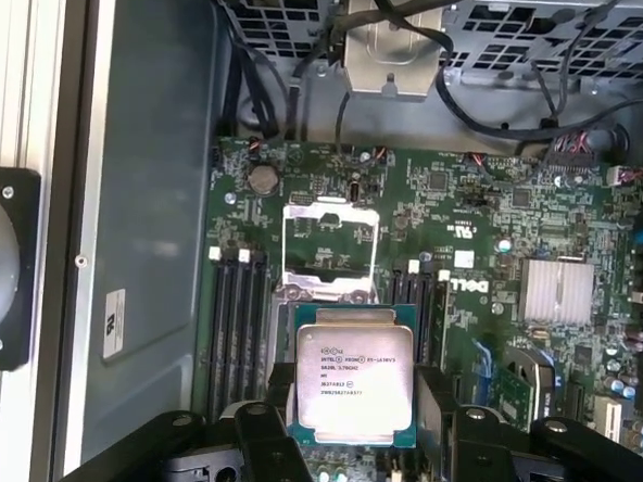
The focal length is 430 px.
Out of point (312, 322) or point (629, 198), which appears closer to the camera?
point (312, 322)

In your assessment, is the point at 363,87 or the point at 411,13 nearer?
the point at 411,13

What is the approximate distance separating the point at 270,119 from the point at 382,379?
229 mm

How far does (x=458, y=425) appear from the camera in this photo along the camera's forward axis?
0.10m

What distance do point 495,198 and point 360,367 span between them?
199 millimetres

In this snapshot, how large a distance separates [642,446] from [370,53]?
313 millimetres

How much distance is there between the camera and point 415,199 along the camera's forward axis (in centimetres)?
30.2

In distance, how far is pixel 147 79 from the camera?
196 mm

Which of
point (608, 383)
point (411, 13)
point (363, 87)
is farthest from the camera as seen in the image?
point (608, 383)

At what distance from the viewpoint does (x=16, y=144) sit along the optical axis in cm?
34.1

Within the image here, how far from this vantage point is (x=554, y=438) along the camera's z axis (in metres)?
0.10

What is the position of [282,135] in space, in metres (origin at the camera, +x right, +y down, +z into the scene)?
(-0.029, -0.079, 0.321)

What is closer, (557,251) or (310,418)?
(310,418)

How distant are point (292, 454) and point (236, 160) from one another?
25.0cm

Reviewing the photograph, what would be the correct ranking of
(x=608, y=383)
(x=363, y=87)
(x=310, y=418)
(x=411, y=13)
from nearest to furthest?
1. (x=310, y=418)
2. (x=411, y=13)
3. (x=363, y=87)
4. (x=608, y=383)

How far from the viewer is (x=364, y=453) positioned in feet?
0.98

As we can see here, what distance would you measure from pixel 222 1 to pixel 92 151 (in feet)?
0.45

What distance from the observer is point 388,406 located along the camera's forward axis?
0.15m

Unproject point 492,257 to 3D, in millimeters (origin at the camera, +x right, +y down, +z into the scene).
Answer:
(119, 12, 299)

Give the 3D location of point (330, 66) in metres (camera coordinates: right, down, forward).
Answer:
(0.007, -0.128, 0.316)

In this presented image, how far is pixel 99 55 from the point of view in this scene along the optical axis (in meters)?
0.16

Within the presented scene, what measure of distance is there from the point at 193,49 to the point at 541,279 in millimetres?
268

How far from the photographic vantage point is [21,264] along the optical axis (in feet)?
1.09
